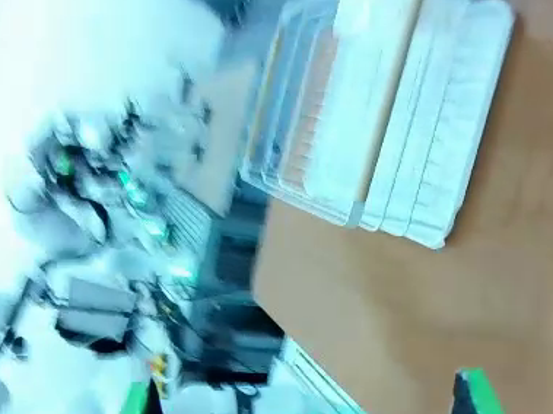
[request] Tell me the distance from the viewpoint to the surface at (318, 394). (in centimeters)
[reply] 96.6
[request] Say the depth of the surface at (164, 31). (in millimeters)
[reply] 4921
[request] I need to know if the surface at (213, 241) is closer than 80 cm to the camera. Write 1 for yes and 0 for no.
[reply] 0
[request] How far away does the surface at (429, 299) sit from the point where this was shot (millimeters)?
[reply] 617
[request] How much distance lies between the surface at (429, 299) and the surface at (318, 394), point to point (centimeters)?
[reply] 44.0
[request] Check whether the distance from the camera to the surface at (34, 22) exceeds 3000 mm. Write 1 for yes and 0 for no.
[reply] 1
